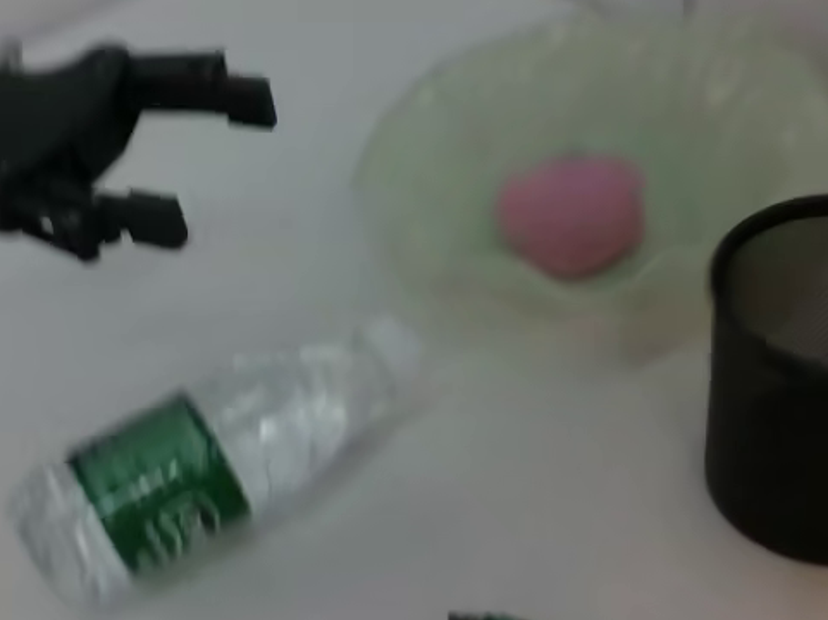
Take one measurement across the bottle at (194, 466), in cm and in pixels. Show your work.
Real size ~ 17.4 cm
Endpoints: (34, 562), (414, 336)
Size in the image = sqrt((414 - 34)**2 + (562 - 336)**2) = 442 px
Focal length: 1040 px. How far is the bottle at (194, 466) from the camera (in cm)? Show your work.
Distance from the camera = focal length * real size / size in the image = 1040 * 17.4 / 442 = 40.9 cm
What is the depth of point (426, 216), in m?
0.515
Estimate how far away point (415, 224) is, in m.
0.510
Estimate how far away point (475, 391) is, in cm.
45.9
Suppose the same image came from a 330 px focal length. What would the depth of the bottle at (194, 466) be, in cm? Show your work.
Distance from the camera = focal length * real size / size in the image = 330 * 17.4 / 442 = 13.0 cm
